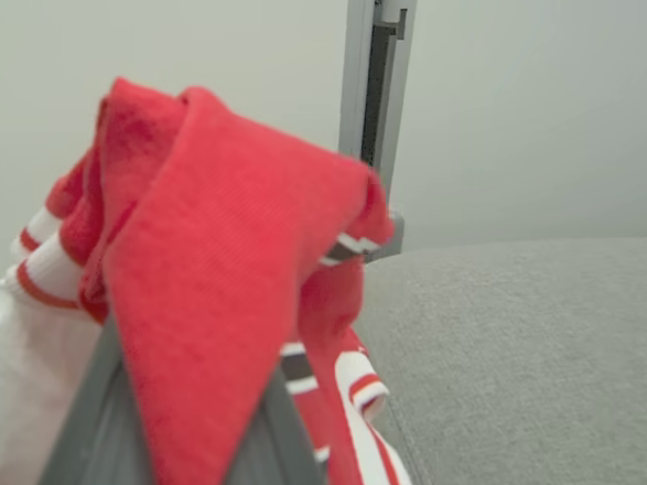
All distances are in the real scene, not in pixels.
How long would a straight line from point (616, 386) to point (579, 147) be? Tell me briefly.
Looks like 515mm.
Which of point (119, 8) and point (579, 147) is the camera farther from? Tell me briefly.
Looks like point (579, 147).
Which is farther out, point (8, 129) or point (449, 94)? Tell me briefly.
Point (449, 94), I'd say.
